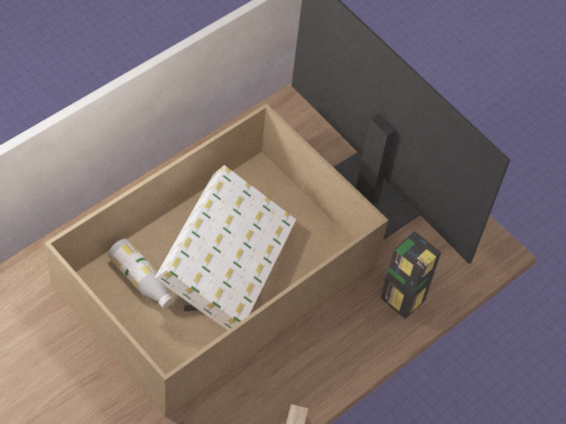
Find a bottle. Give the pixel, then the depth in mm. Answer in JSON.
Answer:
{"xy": [139, 272], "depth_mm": 2689}

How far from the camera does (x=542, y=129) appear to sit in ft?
13.548

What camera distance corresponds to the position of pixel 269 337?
105.18 inches

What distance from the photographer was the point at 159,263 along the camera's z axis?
2769 millimetres

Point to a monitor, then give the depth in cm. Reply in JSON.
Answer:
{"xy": [396, 128], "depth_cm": 267.1}

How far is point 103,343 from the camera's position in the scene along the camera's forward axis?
8.657 feet

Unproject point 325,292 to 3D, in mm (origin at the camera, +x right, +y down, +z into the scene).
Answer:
(91, 173, 2715)

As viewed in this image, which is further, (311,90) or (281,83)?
(281,83)

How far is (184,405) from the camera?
8.487ft

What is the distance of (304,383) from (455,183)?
52.3 centimetres

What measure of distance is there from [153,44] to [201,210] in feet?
5.448

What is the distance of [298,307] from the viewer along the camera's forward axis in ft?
8.745

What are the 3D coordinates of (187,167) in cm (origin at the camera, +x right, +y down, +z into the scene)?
(-20.9, -9.7, 276.4)

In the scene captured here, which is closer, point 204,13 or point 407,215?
point 407,215

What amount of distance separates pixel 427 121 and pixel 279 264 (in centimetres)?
48.7

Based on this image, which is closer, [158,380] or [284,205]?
[158,380]

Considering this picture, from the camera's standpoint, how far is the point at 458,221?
265.8cm

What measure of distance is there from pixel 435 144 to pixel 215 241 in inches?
19.84

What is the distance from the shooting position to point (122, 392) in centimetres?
259.3
